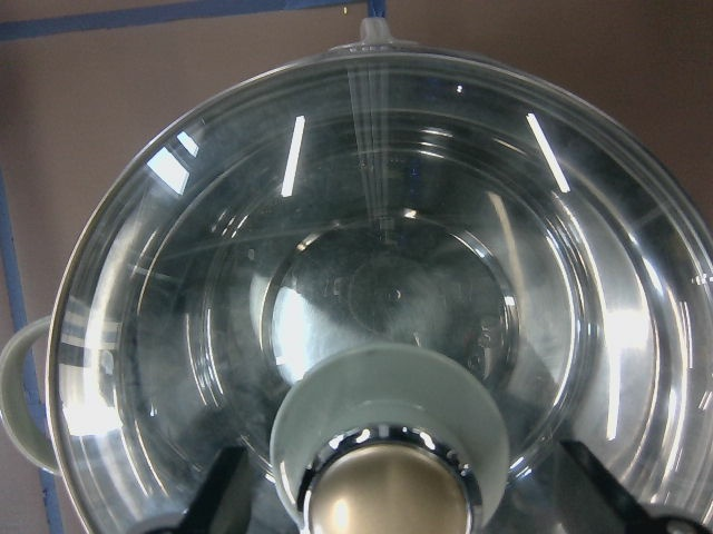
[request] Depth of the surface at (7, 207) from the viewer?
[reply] Approximately 319 millimeters
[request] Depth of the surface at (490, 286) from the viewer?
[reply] Approximately 266 millimeters
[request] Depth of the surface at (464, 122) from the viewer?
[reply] Approximately 182 millimeters
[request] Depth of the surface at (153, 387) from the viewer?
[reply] Approximately 209 millimeters
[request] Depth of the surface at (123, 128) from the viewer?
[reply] Approximately 306 millimeters
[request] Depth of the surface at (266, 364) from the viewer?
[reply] Approximately 269 millimeters
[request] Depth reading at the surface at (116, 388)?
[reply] Approximately 195 millimeters
